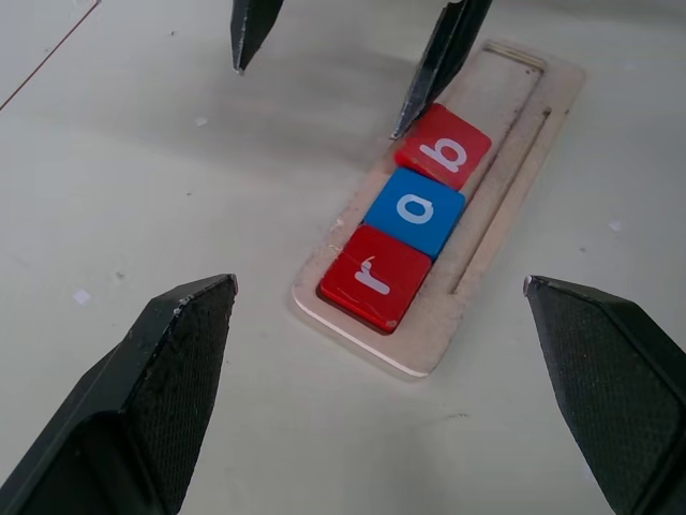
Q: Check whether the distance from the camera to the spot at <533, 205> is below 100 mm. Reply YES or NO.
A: NO
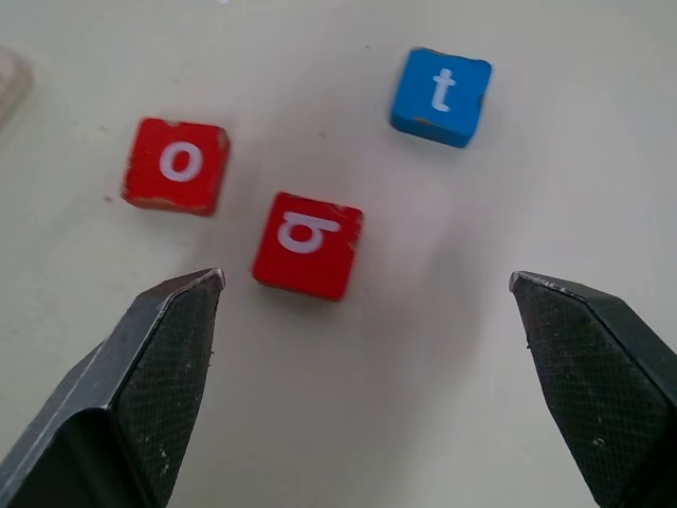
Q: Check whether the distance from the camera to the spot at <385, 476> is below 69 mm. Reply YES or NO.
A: NO
